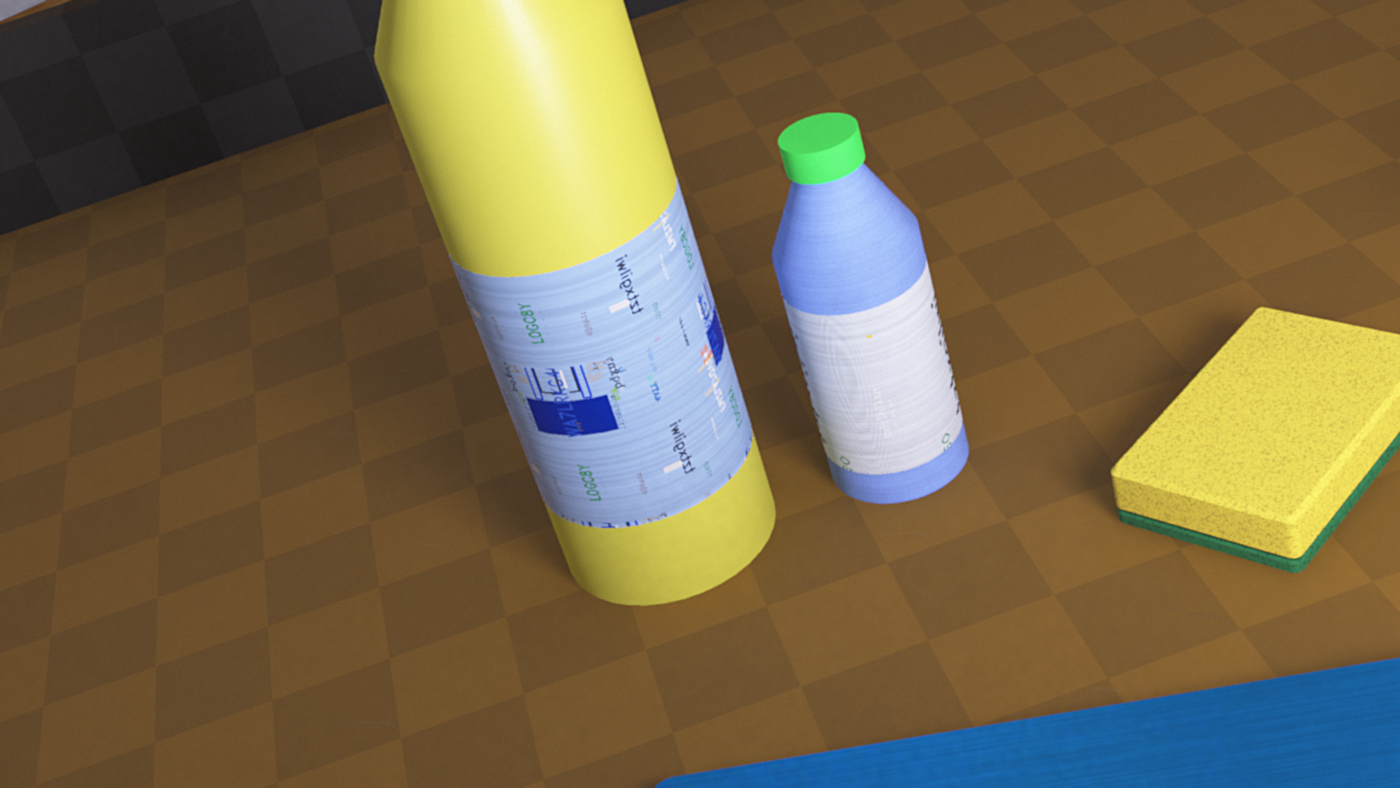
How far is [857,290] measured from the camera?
718 millimetres

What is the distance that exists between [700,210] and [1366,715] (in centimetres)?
50.0

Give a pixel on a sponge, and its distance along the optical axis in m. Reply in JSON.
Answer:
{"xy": [1268, 440], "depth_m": 0.705}

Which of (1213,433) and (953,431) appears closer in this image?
(1213,433)

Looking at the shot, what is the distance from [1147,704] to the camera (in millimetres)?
634

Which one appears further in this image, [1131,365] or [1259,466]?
[1131,365]

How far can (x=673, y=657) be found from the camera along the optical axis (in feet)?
2.40

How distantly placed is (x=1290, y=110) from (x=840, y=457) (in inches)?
13.02

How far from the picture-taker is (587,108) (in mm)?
651

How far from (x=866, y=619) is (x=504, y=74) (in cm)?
24.3

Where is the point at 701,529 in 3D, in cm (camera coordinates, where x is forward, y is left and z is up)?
(74.5, -0.1, -5.2)

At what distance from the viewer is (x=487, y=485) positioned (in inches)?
33.79

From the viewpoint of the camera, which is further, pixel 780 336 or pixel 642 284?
pixel 780 336

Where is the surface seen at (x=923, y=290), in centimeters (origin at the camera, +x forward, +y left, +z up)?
(73.5, -8.5, 3.9)

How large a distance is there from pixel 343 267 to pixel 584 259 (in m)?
0.42

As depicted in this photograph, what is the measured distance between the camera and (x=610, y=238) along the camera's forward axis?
67.4cm

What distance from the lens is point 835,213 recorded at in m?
0.71

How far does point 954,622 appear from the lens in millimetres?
708
